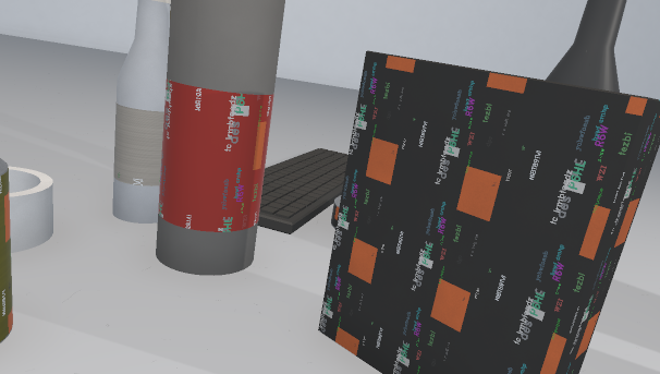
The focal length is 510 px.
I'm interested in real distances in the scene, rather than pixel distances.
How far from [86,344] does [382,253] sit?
0.195m

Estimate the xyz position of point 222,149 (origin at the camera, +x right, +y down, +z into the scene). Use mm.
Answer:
(-85, -29, 405)

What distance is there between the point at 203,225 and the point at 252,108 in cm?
10.3

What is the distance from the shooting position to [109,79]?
1.594 meters

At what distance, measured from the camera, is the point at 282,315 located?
1.272 ft

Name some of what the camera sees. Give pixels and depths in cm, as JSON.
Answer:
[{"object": "bottle", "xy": [142, 108], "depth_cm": 49.1}, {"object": "box", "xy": [484, 237], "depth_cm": 27.5}]

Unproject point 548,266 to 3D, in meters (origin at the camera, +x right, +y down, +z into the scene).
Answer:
(0.110, 0.040, 0.252)

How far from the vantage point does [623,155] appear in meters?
0.225

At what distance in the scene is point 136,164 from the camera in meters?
0.504

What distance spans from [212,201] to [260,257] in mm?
94

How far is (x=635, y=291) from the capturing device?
553mm

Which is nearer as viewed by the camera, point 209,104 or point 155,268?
point 209,104

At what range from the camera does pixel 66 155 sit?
0.716m

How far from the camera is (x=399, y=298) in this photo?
0.319 meters

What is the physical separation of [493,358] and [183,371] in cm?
18.3

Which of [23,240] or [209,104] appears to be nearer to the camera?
[209,104]

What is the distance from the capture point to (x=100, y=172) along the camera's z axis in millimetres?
664
